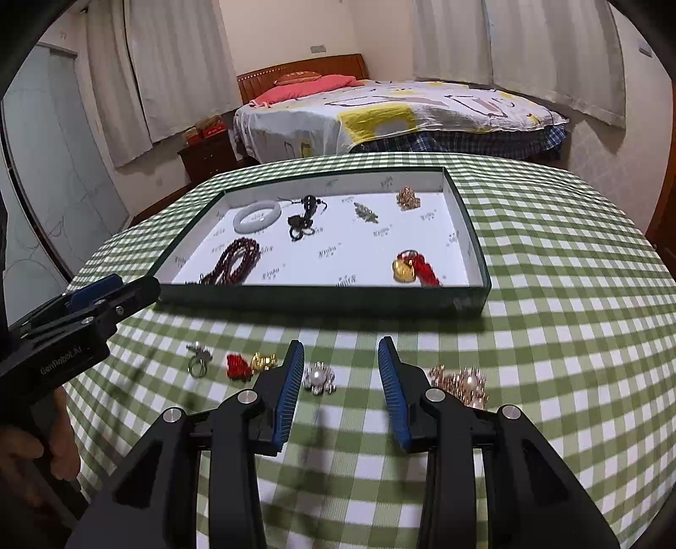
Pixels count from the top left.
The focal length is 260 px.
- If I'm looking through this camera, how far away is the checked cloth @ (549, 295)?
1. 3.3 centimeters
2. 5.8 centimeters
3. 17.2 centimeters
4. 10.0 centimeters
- 3
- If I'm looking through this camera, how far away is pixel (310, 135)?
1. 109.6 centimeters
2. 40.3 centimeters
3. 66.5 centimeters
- 3
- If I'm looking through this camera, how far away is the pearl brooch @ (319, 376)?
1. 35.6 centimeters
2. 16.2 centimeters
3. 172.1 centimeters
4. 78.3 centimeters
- 2
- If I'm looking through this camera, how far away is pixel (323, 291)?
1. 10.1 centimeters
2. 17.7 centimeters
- 2
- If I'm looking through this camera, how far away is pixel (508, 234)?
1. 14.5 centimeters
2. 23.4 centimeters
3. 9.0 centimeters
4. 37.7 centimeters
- 2
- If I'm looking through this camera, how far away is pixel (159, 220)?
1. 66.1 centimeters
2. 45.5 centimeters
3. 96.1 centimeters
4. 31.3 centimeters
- 2
